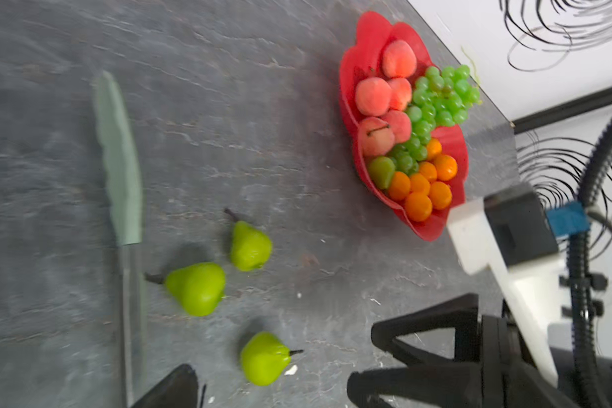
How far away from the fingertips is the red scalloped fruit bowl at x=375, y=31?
Something like 36.1 centimeters.
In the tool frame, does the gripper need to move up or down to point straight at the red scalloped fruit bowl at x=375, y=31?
Move the gripper up.
